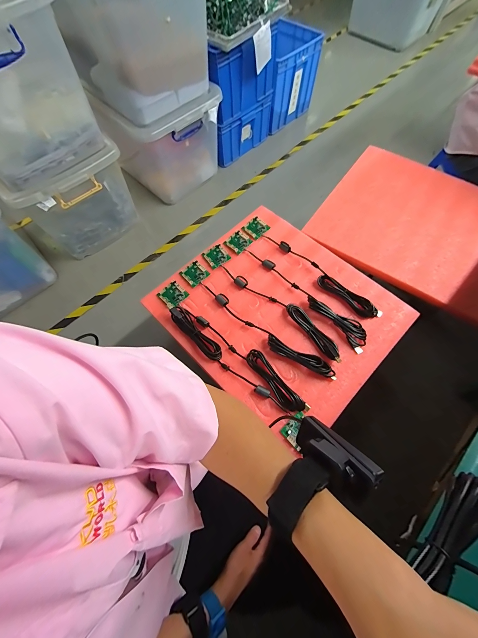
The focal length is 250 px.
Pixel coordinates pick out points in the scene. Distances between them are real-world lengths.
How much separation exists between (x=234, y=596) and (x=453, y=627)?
0.360 metres

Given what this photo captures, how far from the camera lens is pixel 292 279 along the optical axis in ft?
2.079

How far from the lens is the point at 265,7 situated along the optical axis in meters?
1.074

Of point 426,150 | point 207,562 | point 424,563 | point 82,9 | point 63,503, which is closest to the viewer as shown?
point 63,503

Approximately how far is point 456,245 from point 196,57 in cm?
118.1

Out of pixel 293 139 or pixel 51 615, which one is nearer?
pixel 51 615

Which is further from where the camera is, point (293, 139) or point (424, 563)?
point (293, 139)

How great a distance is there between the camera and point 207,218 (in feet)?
4.561

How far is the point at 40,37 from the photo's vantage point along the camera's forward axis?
0.702 m

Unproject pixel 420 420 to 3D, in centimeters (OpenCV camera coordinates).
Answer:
(52.0, 29.0, 72.2)

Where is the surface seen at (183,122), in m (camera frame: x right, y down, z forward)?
(-0.247, -0.870, 1.116)

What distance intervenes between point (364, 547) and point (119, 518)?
0.168 meters

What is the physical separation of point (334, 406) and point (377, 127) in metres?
1.854

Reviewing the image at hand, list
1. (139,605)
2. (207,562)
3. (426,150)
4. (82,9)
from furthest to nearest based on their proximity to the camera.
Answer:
(426,150)
(82,9)
(207,562)
(139,605)

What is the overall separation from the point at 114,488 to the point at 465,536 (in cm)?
25.7

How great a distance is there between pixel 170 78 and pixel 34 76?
1.531ft

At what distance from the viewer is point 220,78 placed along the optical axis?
118.7 centimetres

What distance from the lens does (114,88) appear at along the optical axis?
952 millimetres

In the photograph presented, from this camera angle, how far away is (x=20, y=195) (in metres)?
0.904

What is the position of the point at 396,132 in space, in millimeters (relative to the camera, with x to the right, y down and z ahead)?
(995, -1179, 1589)

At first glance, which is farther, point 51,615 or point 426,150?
point 426,150

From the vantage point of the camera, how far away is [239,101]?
52.18 inches

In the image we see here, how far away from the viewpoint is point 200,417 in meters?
0.217
